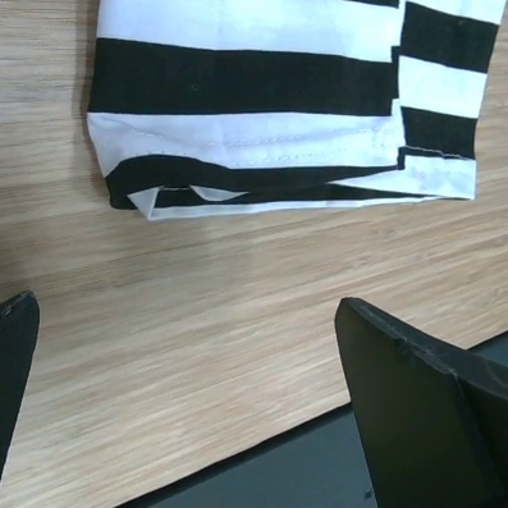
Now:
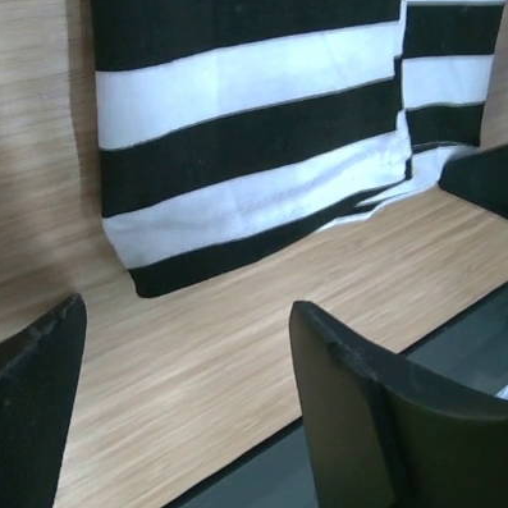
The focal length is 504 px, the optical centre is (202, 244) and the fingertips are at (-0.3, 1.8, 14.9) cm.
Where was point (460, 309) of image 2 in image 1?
[488, 335]
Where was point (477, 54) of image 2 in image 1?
[472, 70]
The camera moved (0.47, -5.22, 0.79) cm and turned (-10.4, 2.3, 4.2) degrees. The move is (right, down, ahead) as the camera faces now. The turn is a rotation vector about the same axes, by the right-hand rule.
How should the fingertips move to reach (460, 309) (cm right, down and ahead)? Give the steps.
Same point in image 1: (488, 335)
Lens distortion: small
Corrected for the turn = (488, 335) rotated by (10.4, -2.3, -4.2) degrees = (461, 222)
Shift in y = 222 − 309 = -87 px
Pixels from centre = 222 − 244 = -22 px
Depth = (focal length × move down − pixels from centre × move ahead) / shift = (504 × (-5.22) − (-22) × 0.79) / (-87) = (-2630.88 − (-17.38)) / (-87) = -2613.5 / (-87) = 30.0 cm
Right of the camera = (x − centre x) × depth / focal length = (460 − 202) × 30.0 / 504 = 15.4 cm
Down from the camera = (y − centre y) × depth / focal length = (309 − 244) × 30.0 / 504 = 3.9 cm
Offset = (right, down, depth) − fingertips = (15.4, 3.9, 30.0) − (-0.3, 1.8, 14.9) = (15.7, 2.1, 15.1) cm
If I closed now, would that point be between the fingertips? no
